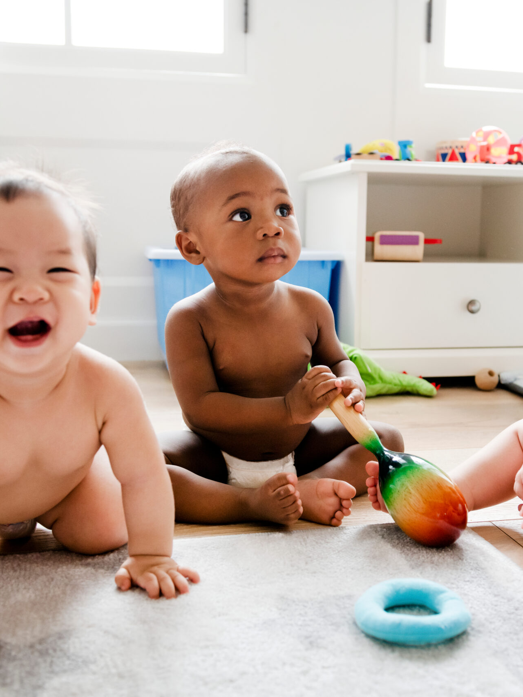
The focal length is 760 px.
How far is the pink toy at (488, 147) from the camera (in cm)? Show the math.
Edges: (466, 144), (510, 144)
Real size ~ 10.7 cm
Size in pixels = 510 - 466 = 44 px
Depth = focal length * real size / size in pixels = 760 * 10.7 / 44 = 184.8 cm
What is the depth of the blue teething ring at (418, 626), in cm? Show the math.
Edges: (354, 612), (470, 613)
Real size ~ 9.3 cm
Size in pixels = sqrt((470 - 354)**2 + (613 - 612)**2) = 116 px
Depth = focal length * real size / size in pixels = 760 * 9.3 / 116 = 60.9 cm
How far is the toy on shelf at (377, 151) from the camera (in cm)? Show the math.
Edges: (336, 160), (418, 159)
Real size ~ 19.2 cm
Size in pixels = sqrt((418 - 336)**2 + (160 - 159)**2) = 82 px
Depth = focal length * real size / size in pixels = 760 * 19.2 / 82 = 178.0 cm
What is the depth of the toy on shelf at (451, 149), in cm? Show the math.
Edges: (435, 150), (466, 150)
Real size ~ 8.1 cm
Size in pixels = 466 - 435 = 31 px
Depth = focal length * real size / size in pixels = 760 * 8.1 / 31 = 198.6 cm
